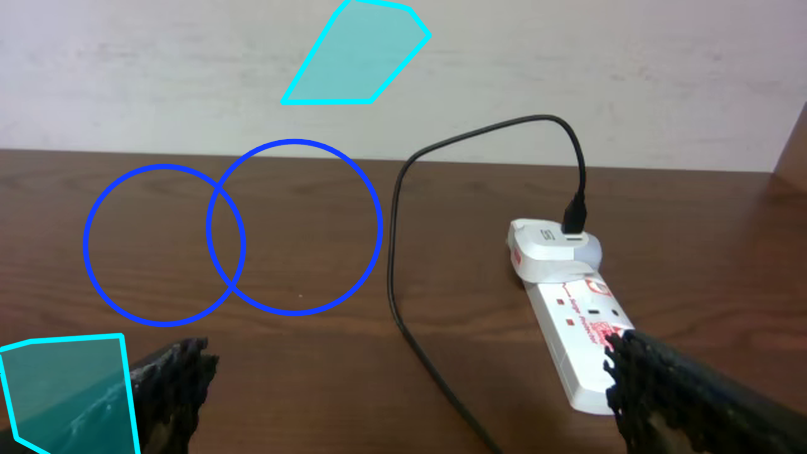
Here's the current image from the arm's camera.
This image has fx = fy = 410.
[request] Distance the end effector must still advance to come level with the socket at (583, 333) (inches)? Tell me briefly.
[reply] Still 6.5 inches.
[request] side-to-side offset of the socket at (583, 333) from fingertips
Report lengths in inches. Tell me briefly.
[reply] Approximately 5.2 inches to the right.
